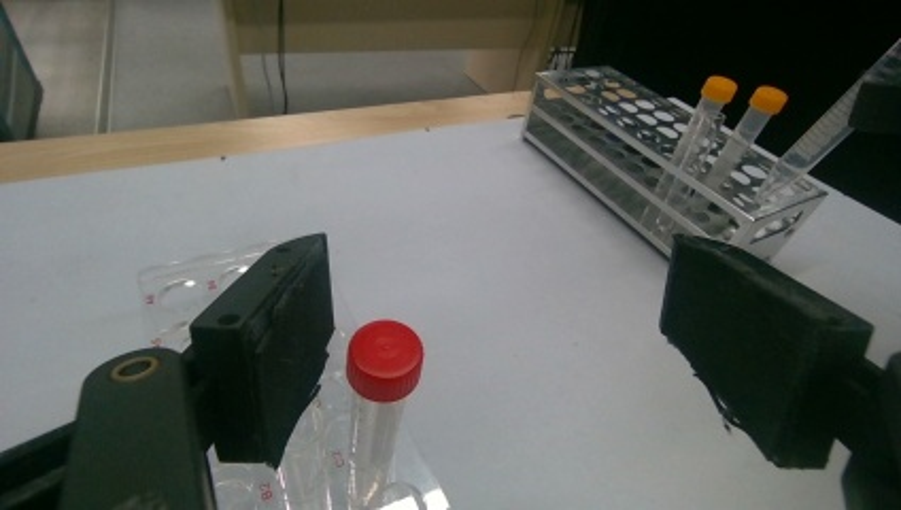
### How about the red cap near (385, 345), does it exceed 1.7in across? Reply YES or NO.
NO

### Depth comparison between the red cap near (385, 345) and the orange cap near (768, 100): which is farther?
the orange cap

